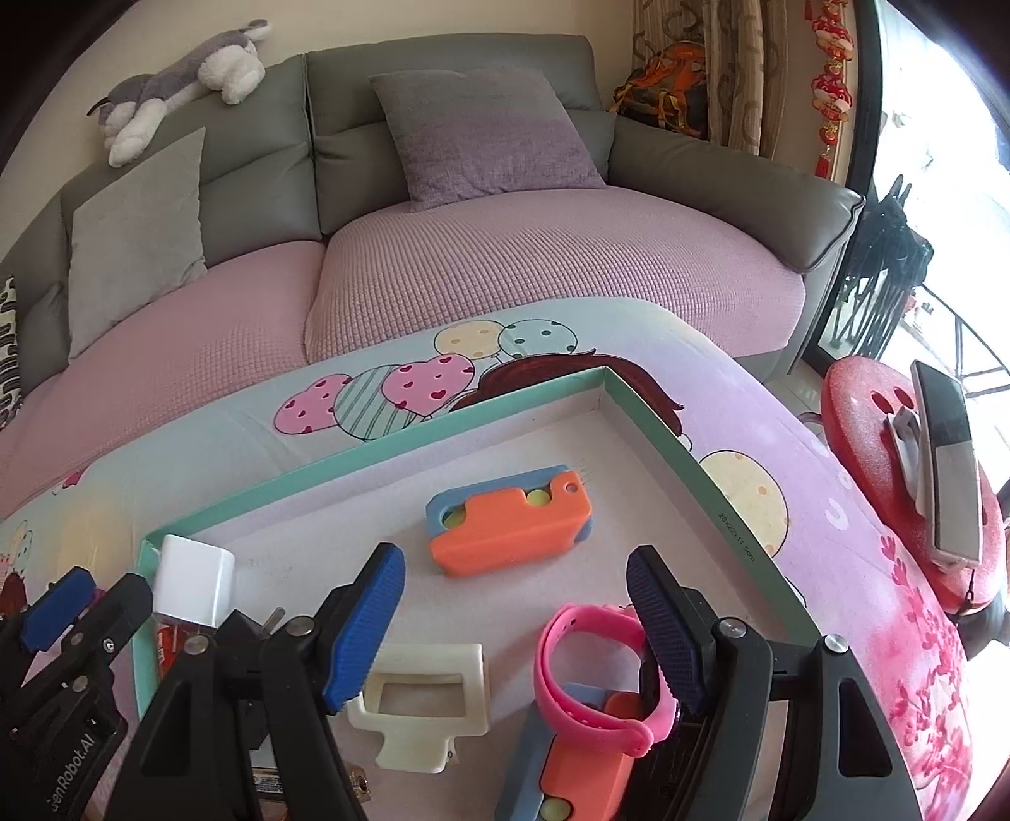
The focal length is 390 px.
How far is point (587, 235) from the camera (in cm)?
45.3
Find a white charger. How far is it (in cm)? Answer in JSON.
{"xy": [193, 578], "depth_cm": 13.3}
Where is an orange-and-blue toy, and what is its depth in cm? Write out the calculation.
Pixel: (512, 521)
Endpoints: (430, 540), (590, 503)
Size in pixels = sqrt((590 - 430)^2 + (540 - 503)^2) = 164 px
Actual size ≈ 6.9 cm
Distance from the camera = focal length * actual size / size in pixels = 390 * 6.9 / 164 = 16.4 cm
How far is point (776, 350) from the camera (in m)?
0.600
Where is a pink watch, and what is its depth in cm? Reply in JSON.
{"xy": [588, 676], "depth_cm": 13.2}
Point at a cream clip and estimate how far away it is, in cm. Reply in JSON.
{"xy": [420, 701], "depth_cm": 11.2}
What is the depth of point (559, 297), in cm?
38.1
